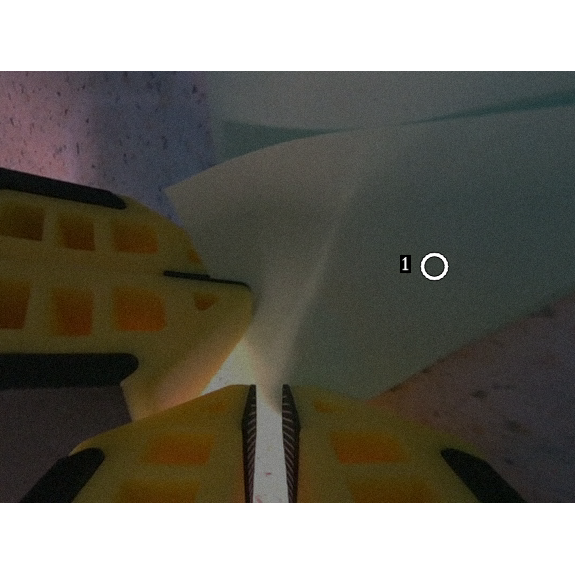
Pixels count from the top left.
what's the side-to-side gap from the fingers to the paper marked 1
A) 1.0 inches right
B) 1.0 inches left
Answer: A
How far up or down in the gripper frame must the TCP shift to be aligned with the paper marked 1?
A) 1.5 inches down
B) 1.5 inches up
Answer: B
